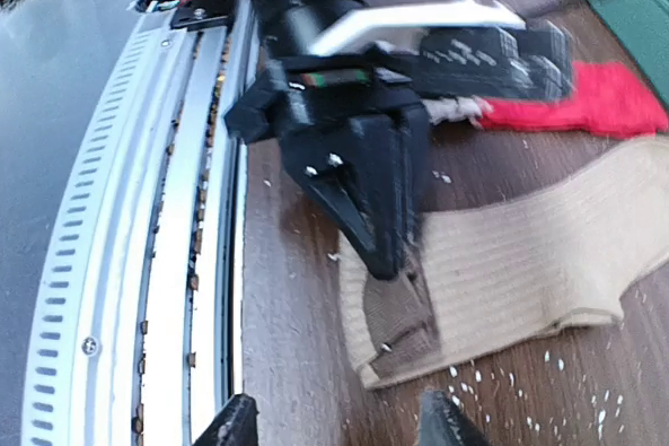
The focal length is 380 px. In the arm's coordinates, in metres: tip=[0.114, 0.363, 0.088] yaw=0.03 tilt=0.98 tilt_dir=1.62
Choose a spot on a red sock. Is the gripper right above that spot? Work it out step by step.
Red sock: pixel (610, 104)
Where the gripper would land: (345, 419)
Offset right in the picture ≈ 0.229 m
Offset up in the picture ≈ 0.203 m
Picture right, in the arm's axes = (cos(yaw), sin(yaw)) = (cos(0.03), sin(0.03)) = (1.000, 0.030)
Picture up, in the arm's axes = (-sin(yaw), cos(yaw)) = (-0.030, 1.000)
Move = offset right × picture right + offset up × picture up = 0.229 × (1.000, 0.030) + 0.203 × (-0.030, 1.000) = (0.223, 0.210) m
New position = tip + move = (0.114, 0.363) + (0.223, 0.210) = (0.337, 0.573) m
Length of the move = √(0.223² + 0.210²) = 0.306 m
Lined up (within 0.02 m)? 0.306 ≥ 0.02, so no
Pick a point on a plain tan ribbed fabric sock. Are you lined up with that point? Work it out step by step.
Plain tan ribbed fabric sock: pixel (543, 262)
Where the gripper would land: (345, 419)
Offset right in the picture ≈ 0.116 m
Offset up in the picture ≈ 0.075 m
Picture right, in the arm's axes = (cos(yaw), sin(yaw)) = (cos(0.03), sin(0.03)) = (1.000, 0.030)
Picture up, in the arm's axes = (-sin(yaw), cos(yaw)) = (-0.030, 1.000)
Move = offset right × picture right + offset up × picture up = 0.116 × (1.000, 0.030) + 0.075 × (-0.030, 1.000) = (0.114, 0.078) m
New position = tip + move = (0.114, 0.363) + (0.114, 0.078) = (0.228, 0.441) m
Length of the move = √(0.114² + 0.078²) = 0.138 m
Lined up (within 0.02 m)? 0.138 ≥ 0.02, so no
